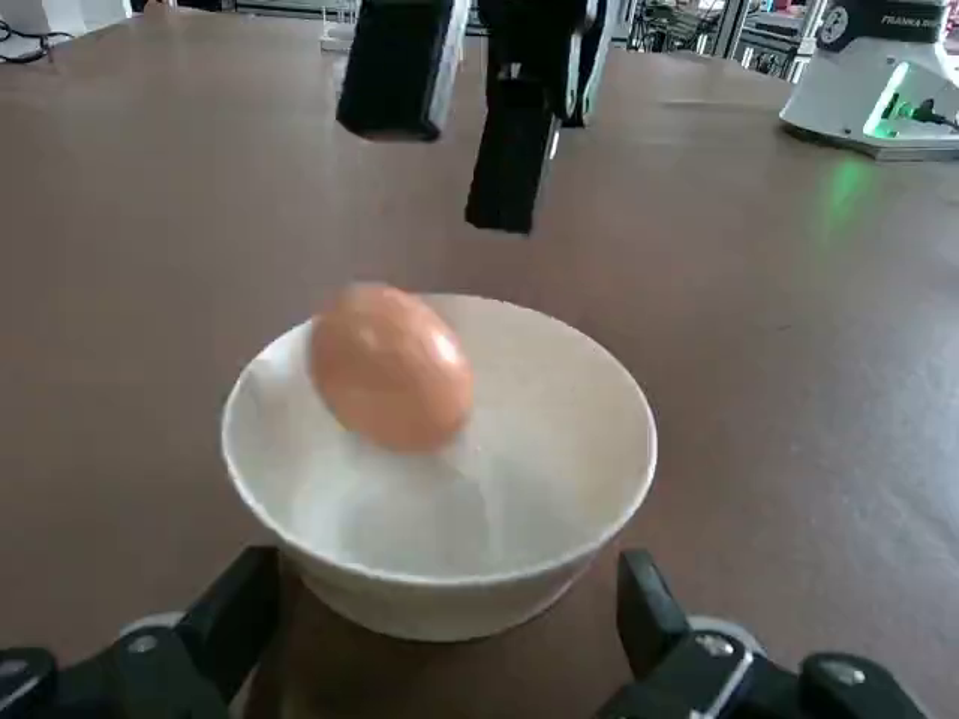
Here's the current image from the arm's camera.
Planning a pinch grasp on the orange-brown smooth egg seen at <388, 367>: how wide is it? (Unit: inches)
I'd estimate 2.2in.
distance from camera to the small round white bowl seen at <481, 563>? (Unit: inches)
It's 6.6in away.
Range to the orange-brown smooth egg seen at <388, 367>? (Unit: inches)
It's 6.6in away.
